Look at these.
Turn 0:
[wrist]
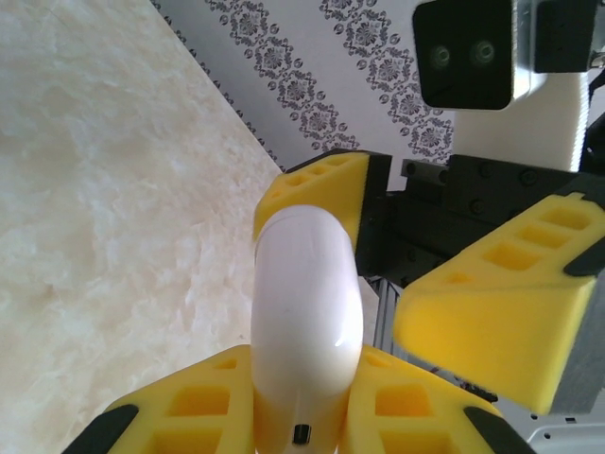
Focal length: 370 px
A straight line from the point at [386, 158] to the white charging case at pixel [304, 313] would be 12.7 cm long.
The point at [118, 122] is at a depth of 37.2 cm.
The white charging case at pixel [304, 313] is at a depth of 6.3 cm.
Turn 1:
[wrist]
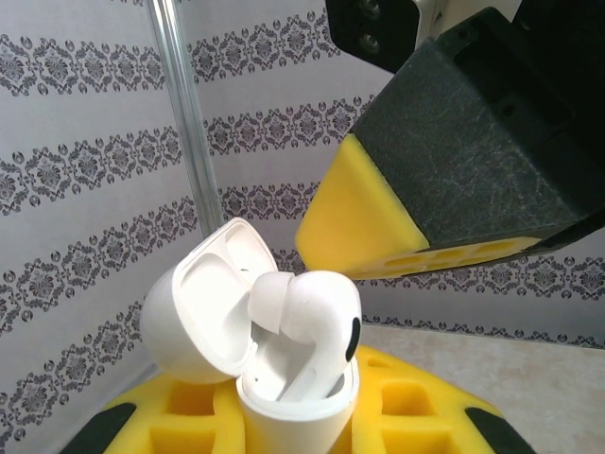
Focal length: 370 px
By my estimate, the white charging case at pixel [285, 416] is 5.6 cm from the camera.
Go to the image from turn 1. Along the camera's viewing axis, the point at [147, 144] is 64.3 cm out.
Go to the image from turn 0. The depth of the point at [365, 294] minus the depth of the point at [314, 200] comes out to 46.8 cm.
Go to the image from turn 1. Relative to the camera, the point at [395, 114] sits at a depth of 9.3 cm.
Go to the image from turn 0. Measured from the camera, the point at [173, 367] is 30.3 cm away.
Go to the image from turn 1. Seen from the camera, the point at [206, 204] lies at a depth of 75.7 cm.
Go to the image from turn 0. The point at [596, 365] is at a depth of 8.9 cm.
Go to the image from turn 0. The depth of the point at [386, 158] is 17.4 cm.
